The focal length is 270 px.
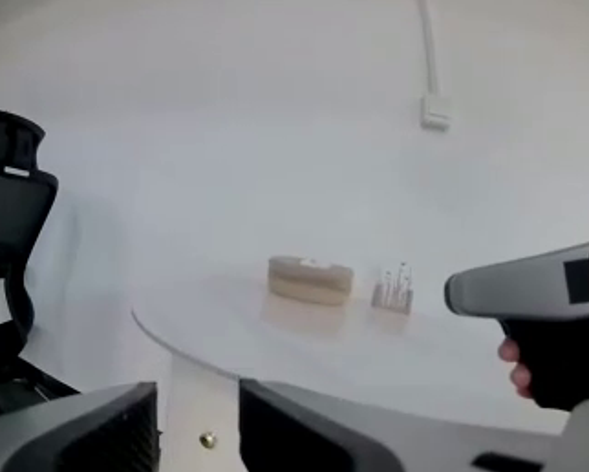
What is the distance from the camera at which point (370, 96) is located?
824 millimetres

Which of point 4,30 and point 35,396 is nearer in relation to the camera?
point 35,396

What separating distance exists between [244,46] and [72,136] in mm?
759

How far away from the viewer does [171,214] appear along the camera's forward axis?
2.696 ft

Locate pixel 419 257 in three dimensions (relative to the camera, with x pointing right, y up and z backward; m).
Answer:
(0.360, -0.056, -0.812)

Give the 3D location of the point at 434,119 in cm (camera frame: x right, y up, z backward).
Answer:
(43.2, 34.0, -81.8)

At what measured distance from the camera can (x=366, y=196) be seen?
0.817 meters

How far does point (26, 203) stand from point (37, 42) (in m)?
1.052

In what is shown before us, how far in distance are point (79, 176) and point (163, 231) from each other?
451 mm

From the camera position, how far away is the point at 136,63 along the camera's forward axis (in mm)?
837

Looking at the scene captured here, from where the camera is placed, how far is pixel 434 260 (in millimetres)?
811

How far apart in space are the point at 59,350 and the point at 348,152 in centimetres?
133.8

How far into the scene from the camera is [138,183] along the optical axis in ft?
2.713

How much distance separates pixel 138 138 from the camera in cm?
83.0

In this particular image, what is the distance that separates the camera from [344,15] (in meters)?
0.831

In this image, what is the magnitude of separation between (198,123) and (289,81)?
0.319m

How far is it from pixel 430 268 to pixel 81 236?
3.889 ft

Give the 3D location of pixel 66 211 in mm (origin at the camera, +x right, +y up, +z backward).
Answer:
(-872, 112, -827)

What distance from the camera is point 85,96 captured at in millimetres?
838
